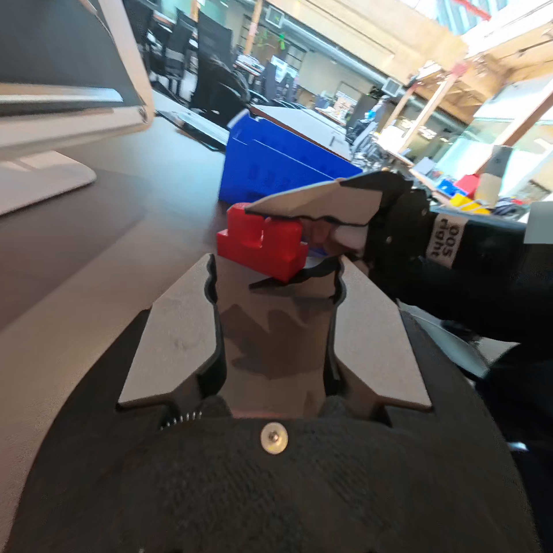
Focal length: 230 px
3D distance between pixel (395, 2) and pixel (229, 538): 7.648 meters.
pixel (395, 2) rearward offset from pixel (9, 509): 4.585 meters.
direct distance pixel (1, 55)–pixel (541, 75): 7.742 meters.
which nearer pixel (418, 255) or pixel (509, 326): Pixel (418, 255).
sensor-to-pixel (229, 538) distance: 0.038 meters.
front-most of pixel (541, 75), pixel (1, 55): Pixel (1, 55).
